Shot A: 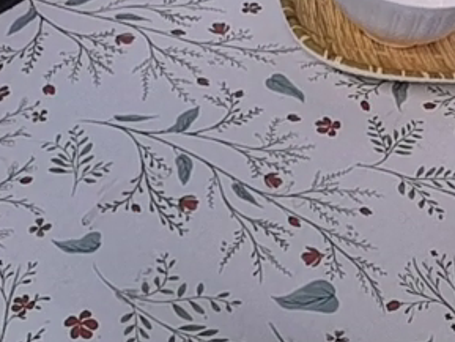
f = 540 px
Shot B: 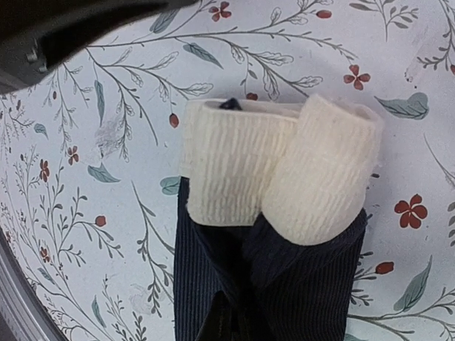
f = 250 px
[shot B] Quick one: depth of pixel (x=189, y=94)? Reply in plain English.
It's roughly 131 mm from the lens.
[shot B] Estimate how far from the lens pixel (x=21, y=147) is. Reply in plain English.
Roughly 194 mm from the viewpoint.
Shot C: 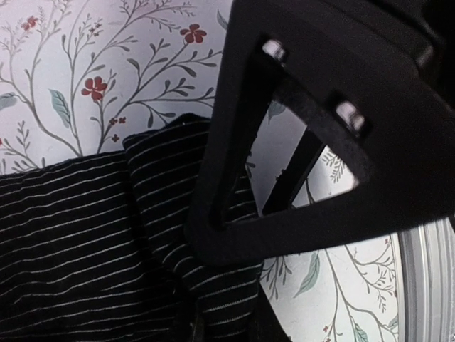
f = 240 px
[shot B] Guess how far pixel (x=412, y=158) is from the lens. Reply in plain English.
It's about 95 mm away.
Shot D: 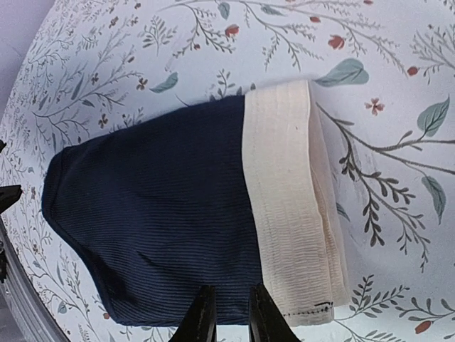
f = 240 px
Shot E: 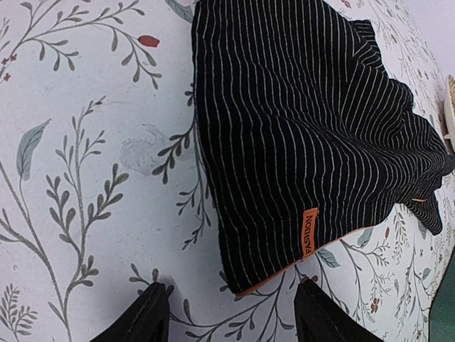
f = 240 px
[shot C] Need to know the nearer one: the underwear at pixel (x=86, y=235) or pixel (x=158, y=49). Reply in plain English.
The underwear at pixel (x=86, y=235), it seems.
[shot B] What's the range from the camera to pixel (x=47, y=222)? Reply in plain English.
176 mm from the camera.
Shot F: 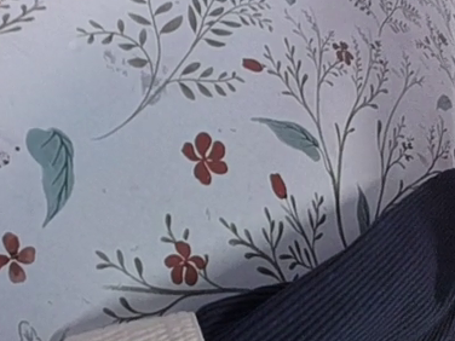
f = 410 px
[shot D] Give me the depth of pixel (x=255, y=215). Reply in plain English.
That's 128 mm.
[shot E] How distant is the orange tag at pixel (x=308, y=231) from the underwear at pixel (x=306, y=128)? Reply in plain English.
52 mm
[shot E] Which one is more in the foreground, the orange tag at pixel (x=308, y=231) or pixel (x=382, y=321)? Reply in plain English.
The orange tag at pixel (x=308, y=231) is closest.
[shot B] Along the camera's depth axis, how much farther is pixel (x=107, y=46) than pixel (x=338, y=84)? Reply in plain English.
Pixel (x=107, y=46) is 48 mm farther back.
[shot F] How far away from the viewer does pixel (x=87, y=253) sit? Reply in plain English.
Close to 105 mm.
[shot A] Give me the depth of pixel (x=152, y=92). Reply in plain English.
The camera is 369 mm from pixel (x=152, y=92).
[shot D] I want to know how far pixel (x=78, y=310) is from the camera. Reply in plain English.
Approximately 197 mm.
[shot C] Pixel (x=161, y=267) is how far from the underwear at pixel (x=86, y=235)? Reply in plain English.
I'd say 37 mm.
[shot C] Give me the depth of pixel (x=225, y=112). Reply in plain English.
Depth: 61 mm.
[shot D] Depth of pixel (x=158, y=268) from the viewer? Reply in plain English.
It's 146 mm away.
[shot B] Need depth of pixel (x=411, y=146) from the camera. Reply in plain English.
Somewhere near 95 mm.
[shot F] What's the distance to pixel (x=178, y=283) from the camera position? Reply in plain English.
Estimated at 116 mm.
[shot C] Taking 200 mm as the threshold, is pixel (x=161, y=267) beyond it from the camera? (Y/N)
N.
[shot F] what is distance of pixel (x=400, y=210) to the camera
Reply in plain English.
The depth is 150 mm.
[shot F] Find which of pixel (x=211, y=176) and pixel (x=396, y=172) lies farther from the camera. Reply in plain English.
Pixel (x=396, y=172), it's more distant.
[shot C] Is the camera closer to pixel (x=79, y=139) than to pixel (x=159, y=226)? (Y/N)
N.
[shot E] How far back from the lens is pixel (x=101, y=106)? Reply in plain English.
The camera is 96 mm from pixel (x=101, y=106).
